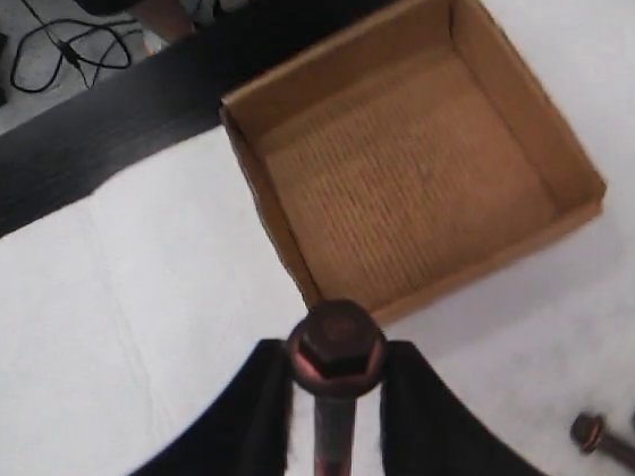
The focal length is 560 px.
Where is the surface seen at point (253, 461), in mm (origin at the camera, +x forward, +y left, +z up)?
(73, 8, -28)

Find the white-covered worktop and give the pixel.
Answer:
[167,300]

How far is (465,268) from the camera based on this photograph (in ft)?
1.104

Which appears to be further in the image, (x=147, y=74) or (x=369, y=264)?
(x=147, y=74)

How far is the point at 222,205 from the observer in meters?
0.379

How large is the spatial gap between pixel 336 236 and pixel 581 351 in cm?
16.1

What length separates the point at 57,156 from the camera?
404 millimetres

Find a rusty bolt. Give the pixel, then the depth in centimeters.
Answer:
(332,449), 12.0 centimeters

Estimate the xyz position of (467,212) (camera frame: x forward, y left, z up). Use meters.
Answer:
(0.365, -0.098, 0.017)

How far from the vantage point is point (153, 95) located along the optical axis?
1.372 ft

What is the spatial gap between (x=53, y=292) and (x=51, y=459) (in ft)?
0.326

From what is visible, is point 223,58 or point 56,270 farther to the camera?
point 223,58

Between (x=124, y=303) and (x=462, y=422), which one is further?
(x=124, y=303)

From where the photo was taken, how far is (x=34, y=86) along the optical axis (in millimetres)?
1356

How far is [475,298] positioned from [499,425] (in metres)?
0.073

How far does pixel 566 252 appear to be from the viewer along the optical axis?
1.162ft

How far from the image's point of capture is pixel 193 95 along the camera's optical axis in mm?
416

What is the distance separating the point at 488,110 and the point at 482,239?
9.2 cm

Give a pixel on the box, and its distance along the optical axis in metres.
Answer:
(523, 112), 0.347 metres

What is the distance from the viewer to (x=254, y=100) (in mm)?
356
